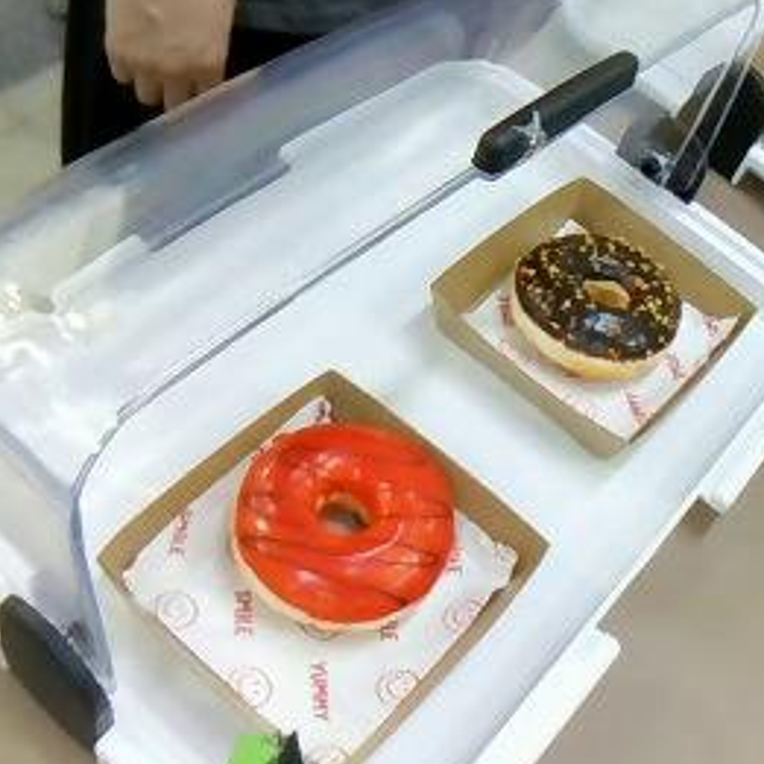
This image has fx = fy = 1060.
1. I'm about to grab the red donut near column 346, row 507. How wide is it? Tell me briefly.
Something like 3.6 inches.
2. How far does the camera sit from the red donut near column 346, row 507? Tell me briefly.
It's 17.4 inches away.
